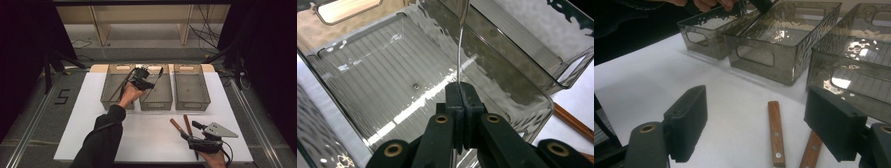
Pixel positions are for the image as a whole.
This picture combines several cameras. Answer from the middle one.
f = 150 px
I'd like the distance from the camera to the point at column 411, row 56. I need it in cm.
23.8
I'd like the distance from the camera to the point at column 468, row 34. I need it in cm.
18.7
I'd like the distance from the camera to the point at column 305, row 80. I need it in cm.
19.5
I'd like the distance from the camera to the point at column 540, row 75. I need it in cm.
17.1
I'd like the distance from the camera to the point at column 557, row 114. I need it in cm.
23.1
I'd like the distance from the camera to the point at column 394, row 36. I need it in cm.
24.9
